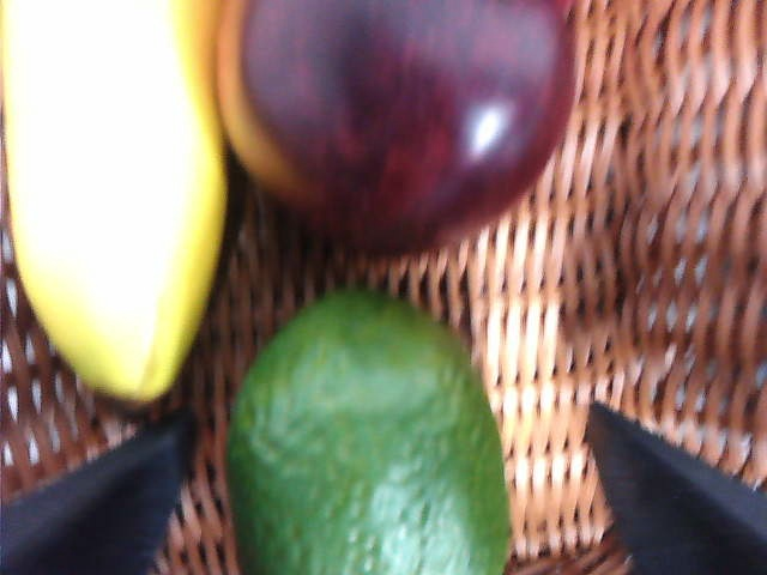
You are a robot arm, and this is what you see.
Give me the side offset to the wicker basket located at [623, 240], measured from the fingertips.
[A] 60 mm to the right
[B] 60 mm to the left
A
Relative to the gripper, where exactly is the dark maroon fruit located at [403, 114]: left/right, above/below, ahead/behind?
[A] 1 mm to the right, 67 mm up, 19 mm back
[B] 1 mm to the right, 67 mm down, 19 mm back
A
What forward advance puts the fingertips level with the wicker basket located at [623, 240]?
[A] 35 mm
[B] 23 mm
A
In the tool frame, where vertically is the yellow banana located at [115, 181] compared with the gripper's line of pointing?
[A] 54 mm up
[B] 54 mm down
A
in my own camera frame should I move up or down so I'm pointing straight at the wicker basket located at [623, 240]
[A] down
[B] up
B
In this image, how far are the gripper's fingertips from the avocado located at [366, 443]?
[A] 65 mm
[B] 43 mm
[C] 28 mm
C
